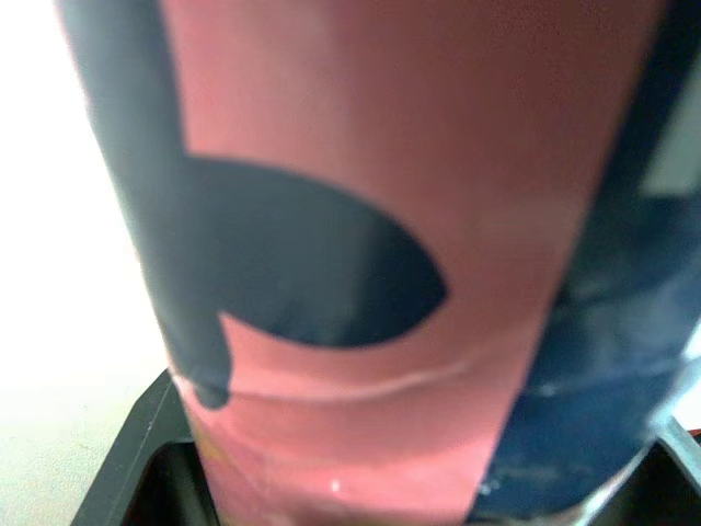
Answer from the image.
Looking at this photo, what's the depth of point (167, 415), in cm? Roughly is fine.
approx. 6 centimeters
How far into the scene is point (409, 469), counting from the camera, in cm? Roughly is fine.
approx. 5 centimeters
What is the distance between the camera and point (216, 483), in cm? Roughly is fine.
approx. 6 centimeters
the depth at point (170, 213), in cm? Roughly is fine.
approx. 5 centimeters
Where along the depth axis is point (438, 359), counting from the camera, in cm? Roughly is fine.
approx. 5 centimeters
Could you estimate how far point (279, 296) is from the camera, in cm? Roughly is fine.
approx. 5 centimeters
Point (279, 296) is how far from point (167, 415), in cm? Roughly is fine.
approx. 3 centimeters
